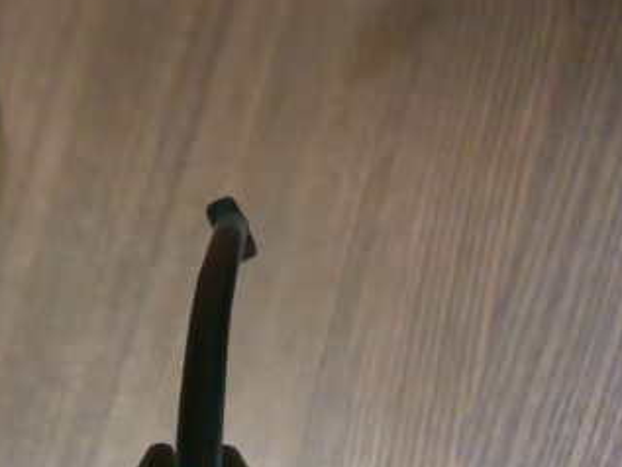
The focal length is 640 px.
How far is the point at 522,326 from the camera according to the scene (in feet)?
0.74

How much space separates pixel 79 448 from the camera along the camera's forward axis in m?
0.26

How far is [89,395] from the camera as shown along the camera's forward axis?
10.28 inches

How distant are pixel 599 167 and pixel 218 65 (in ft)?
0.48

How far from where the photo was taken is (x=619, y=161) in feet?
0.75

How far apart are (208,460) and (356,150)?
186mm

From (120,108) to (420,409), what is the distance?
0.577 ft

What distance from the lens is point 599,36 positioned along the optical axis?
234 mm

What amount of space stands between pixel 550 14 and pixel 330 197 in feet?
0.32

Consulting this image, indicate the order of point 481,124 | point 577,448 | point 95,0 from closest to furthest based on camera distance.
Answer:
point 577,448 < point 481,124 < point 95,0

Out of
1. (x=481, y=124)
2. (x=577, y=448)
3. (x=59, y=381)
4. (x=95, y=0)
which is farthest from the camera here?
(x=95, y=0)

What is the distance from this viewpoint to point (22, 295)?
0.906 feet

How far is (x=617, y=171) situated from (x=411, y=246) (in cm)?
6.9

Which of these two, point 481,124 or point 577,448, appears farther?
point 481,124

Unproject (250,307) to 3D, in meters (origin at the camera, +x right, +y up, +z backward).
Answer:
(-0.025, -0.029, -0.250)

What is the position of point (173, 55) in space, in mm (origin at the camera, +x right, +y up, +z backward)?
(-61, 78, -274)

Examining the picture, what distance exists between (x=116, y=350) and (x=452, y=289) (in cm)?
13.7

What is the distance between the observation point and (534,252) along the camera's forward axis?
229mm

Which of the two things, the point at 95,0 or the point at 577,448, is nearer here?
the point at 577,448

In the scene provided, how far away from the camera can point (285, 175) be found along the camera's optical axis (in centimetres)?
25.4

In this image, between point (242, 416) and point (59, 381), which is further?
point (59, 381)

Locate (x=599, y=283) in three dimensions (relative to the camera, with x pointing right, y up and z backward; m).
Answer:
(0.091, -0.016, -0.223)

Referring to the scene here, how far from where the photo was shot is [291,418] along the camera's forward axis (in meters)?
0.24
